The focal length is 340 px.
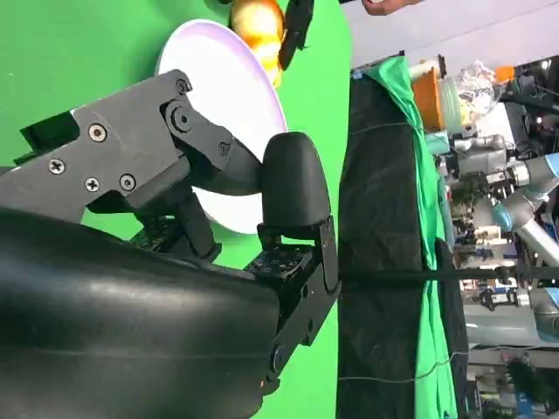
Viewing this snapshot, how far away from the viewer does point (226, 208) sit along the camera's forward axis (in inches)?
12.68

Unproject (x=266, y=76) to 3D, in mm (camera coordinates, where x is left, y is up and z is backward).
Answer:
(15, 155, -387)

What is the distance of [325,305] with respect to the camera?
0.409 ft

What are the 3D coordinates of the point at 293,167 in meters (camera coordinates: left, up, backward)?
(-0.005, 0.018, -0.132)

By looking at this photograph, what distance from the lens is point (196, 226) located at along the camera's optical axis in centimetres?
12.8

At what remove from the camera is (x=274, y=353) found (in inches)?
3.58

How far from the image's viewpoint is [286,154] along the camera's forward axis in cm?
13.4

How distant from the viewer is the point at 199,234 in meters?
0.13

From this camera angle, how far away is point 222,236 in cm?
32.3

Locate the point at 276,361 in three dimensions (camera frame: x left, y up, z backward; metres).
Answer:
(0.001, -0.040, -0.091)

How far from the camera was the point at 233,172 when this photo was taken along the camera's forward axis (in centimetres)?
12.5

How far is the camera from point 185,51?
0.31 m
